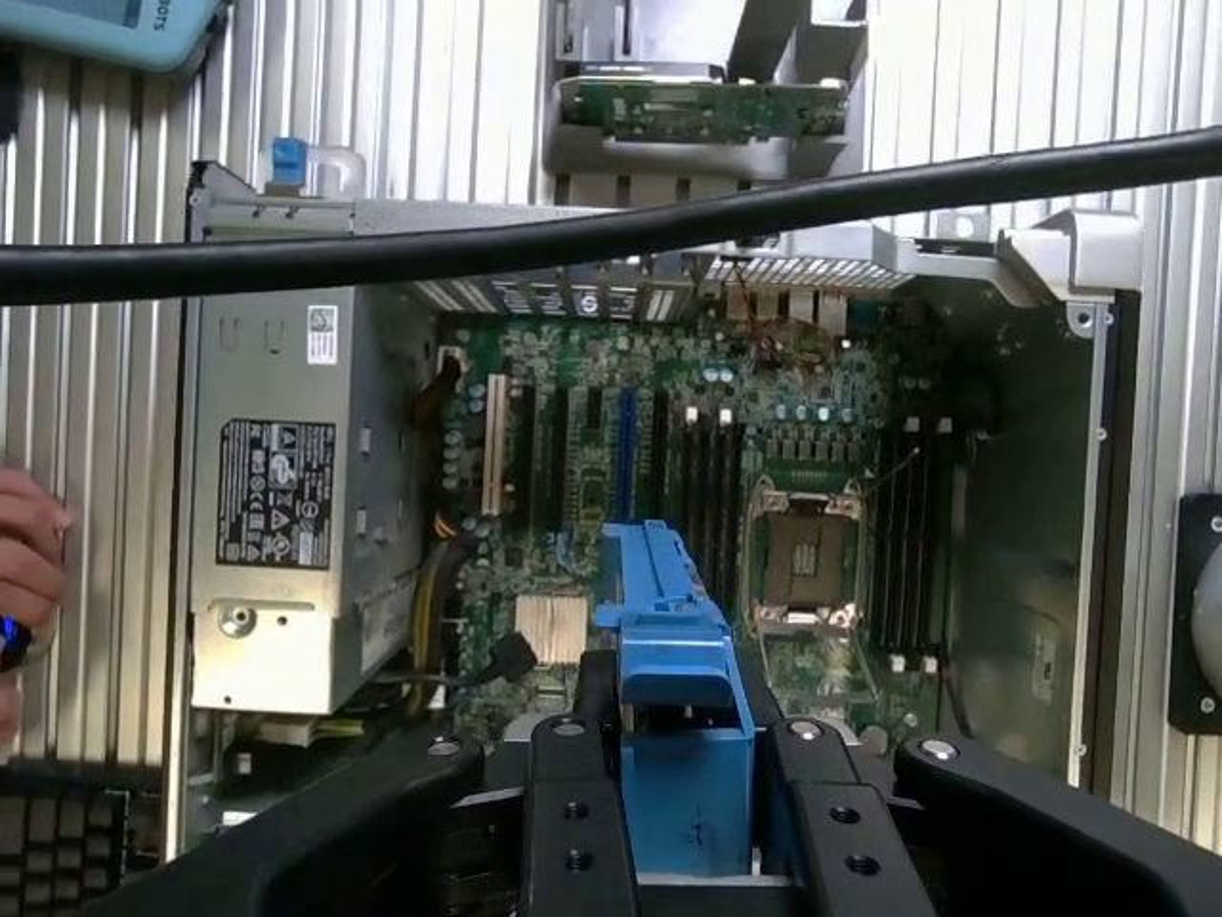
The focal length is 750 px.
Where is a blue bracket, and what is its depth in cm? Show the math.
Location: (690, 730)
Opposite edges: (628, 706), (743, 688)
Size in the image = √((743 − 628)² + (706 − 688)²) = 116 px
Real size ≈ 1.8 cm
Distance from the camera = focal length × real size / size in the image = 750 × 1.8 / 116 = 11.6 cm
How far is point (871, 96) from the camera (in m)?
0.490
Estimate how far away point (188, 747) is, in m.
0.334
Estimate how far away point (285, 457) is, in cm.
32.7
